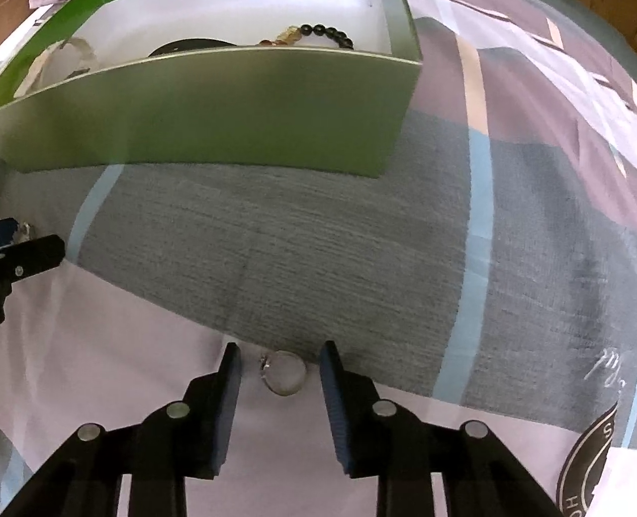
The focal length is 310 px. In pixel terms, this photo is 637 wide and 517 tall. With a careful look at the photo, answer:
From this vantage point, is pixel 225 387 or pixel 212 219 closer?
pixel 225 387

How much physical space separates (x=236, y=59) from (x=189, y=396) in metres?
0.110

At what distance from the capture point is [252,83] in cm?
9.8

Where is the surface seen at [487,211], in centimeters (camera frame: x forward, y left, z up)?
(14.7, -9.1, 2.6)

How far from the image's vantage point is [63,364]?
0.114 meters

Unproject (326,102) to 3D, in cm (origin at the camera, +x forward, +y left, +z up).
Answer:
(10.6, -0.4, 5.8)

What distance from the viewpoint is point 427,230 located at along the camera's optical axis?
14.2 centimetres

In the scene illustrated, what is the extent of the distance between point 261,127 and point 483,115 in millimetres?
148

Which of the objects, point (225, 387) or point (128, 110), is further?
point (128, 110)

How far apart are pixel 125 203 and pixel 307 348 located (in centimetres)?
12.3

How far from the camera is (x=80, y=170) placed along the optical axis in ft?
0.498

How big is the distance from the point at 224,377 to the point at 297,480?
60 millimetres

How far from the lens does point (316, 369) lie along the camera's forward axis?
0.121m

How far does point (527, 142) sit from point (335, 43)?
0.148 m

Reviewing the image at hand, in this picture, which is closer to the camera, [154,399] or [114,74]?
[114,74]

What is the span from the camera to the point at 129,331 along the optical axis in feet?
0.402

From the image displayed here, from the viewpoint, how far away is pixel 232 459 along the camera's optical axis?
0.350 feet

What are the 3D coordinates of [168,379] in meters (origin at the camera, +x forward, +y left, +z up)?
(0.117, 0.065, -0.053)

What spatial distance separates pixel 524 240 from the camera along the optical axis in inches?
5.60

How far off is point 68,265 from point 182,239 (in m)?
0.075

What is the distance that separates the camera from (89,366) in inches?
4.54
